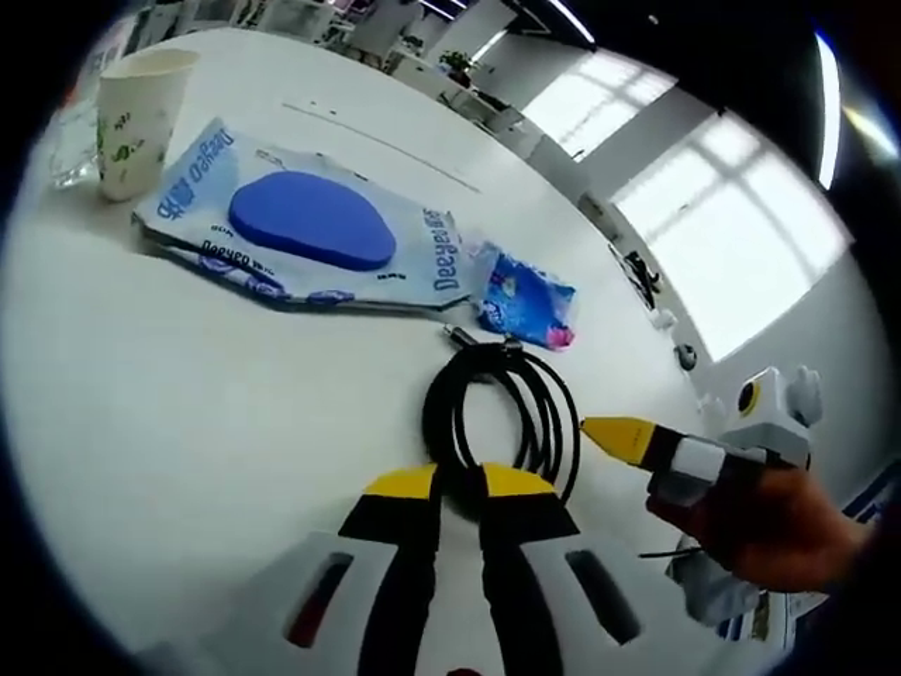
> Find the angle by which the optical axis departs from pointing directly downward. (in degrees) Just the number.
50
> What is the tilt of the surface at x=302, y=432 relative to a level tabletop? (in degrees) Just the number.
0
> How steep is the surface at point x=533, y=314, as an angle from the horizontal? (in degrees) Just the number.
14
